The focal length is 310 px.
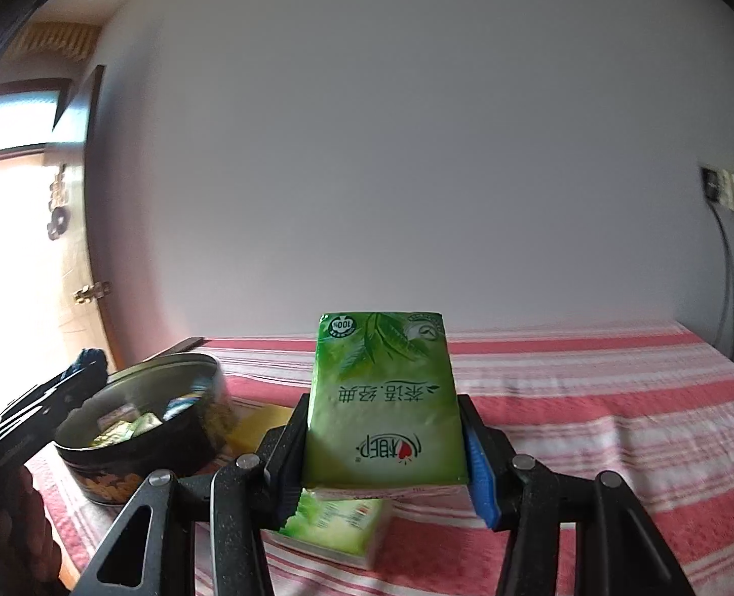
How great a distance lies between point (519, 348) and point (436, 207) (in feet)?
0.853

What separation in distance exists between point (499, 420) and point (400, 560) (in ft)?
0.557

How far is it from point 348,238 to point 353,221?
34mm

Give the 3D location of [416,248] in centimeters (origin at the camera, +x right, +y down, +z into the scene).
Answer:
(8.2, -8.3, 51.9)

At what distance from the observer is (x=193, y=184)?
65.7cm

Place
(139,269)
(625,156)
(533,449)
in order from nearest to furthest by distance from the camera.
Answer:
(533,449)
(625,156)
(139,269)

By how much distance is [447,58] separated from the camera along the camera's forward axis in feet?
1.354

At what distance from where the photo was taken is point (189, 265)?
0.720m

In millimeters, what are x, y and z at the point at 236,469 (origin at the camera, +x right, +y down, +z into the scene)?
(-34, 43, 66)

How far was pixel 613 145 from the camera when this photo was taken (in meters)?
0.355

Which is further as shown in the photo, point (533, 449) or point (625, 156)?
point (625, 156)

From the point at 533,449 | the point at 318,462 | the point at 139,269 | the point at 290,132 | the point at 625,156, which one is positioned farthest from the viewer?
the point at 139,269

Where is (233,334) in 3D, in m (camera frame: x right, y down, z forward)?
(-0.328, 0.086, 0.714)

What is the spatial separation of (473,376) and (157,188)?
0.917 m

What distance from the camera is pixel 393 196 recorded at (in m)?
0.510

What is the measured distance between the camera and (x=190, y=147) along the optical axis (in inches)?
25.15

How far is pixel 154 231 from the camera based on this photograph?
74.9 centimetres

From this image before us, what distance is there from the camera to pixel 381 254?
542 millimetres

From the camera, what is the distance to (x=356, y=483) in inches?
3.04

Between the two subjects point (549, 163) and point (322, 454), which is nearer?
point (322, 454)

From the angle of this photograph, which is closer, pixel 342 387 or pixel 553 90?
pixel 342 387

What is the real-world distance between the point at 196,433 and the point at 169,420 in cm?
3.5

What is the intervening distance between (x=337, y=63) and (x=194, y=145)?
40.9 cm
